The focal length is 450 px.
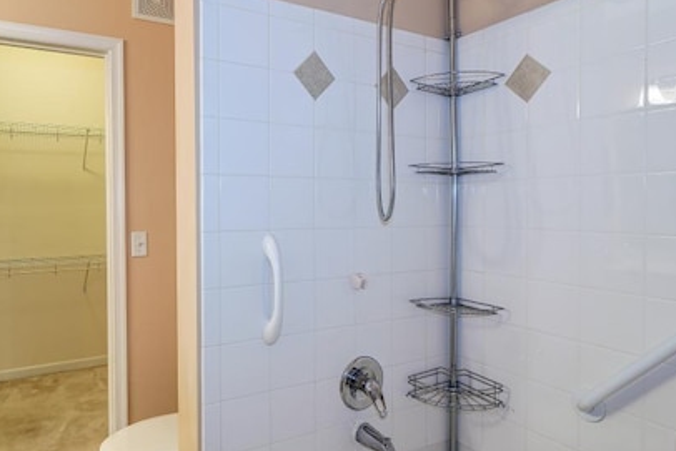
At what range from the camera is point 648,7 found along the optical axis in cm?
114

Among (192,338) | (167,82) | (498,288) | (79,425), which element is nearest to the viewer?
(192,338)

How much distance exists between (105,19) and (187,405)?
178cm

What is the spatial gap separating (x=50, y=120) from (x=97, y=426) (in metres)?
2.27

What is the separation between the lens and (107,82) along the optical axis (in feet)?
6.45

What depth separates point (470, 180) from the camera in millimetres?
1540

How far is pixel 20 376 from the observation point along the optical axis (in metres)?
3.13

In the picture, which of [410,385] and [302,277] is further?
[410,385]

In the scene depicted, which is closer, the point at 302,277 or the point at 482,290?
the point at 302,277

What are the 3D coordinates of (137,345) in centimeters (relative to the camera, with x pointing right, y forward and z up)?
(-97, 205, -58)

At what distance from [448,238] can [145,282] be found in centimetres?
141

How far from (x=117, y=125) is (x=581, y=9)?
181 cm

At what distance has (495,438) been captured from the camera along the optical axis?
1491 millimetres

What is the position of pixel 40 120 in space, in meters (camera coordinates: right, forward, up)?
(-2.30, 3.13, 0.81)

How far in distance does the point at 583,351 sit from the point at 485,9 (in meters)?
1.05

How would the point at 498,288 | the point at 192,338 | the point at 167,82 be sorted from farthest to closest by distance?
the point at 167,82, the point at 498,288, the point at 192,338

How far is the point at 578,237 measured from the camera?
4.20ft

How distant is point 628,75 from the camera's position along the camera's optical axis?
118 cm

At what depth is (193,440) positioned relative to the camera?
1122mm

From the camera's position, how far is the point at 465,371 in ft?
5.14

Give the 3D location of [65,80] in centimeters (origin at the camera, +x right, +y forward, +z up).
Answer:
(-215, 322, 114)

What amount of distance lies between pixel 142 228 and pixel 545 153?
1.70 m

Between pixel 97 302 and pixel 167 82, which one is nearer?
pixel 167 82
